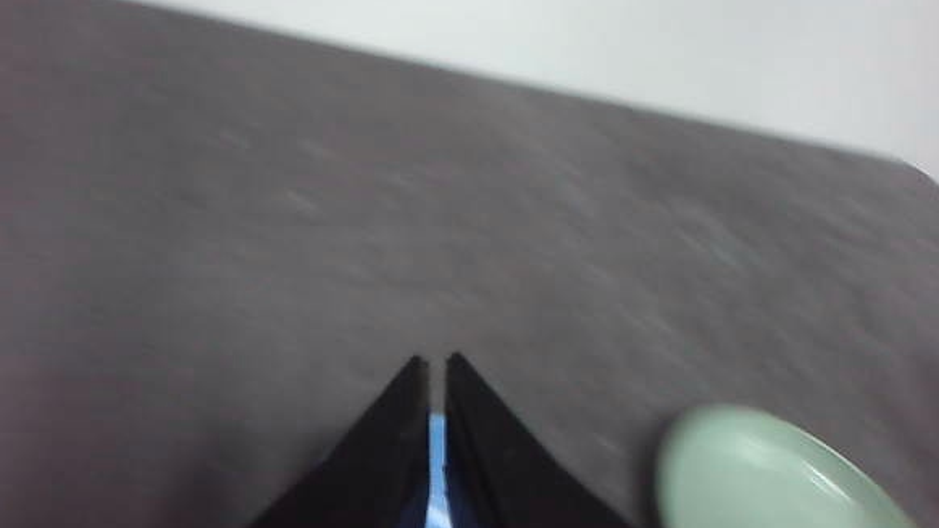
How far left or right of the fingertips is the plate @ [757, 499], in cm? Should be 20.6 cm to the right.
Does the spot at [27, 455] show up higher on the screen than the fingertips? No.
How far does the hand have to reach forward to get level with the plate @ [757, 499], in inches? That'd be 10.8 in.
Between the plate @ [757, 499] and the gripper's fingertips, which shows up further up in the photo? The gripper's fingertips are further up in the photo.
